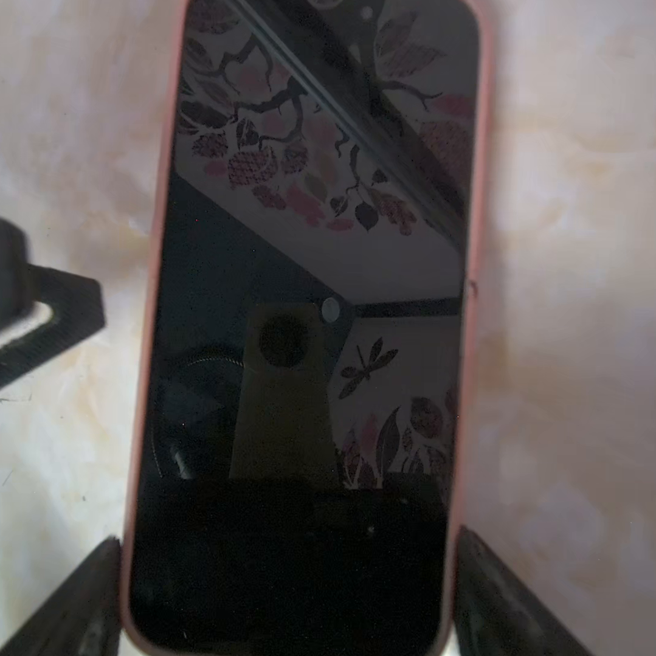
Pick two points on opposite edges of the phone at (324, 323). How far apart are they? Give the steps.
Actual size ≈ 7.3 cm
Edges: (147, 309), (468, 336)
Size in pixels = √((468 - 147)² + (336 - 309)²) = 322 px
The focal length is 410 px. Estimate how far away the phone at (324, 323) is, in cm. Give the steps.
Distance from the camera = focal length · actual size / size in pixels = 410 · 7.3 / 322 = 9.3 cm
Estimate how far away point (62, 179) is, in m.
0.205
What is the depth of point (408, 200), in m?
0.094
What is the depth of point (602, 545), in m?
0.084
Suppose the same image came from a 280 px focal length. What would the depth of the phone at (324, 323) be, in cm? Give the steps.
Distance from the camera = focal length · actual size / size in pixels = 280 · 7.3 / 322 = 6.3 cm
